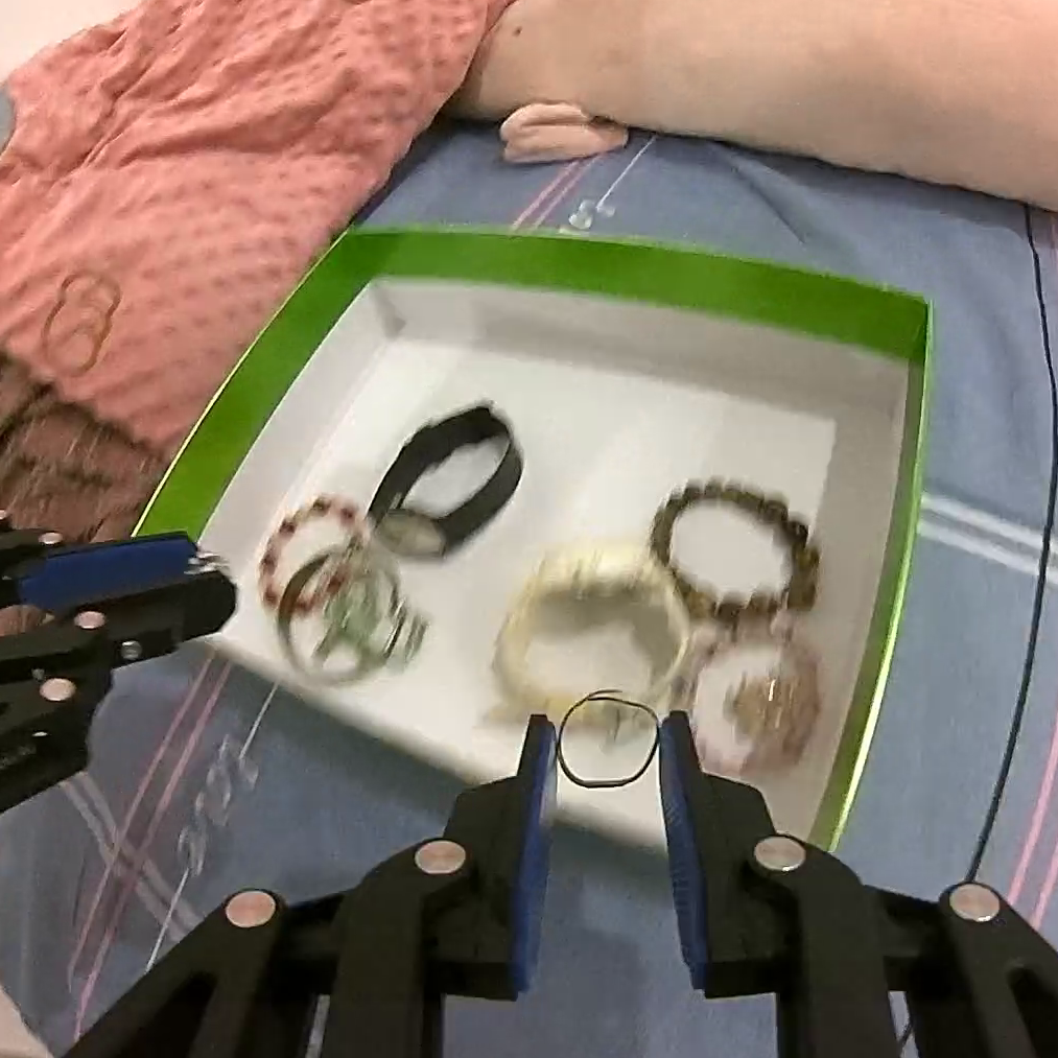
For my lab report, what is the width of the black watch at column 416, row 534? A rough figure will do.
Answer: 8 centimeters.
How far is the black watch at column 416, row 534 from me, looking through this camera? A rough figure will do.
Answer: 25 centimeters.
How far does the camera sit from the plush toy at column 758, row 33? A rough figure will do.
Answer: 28 centimeters.
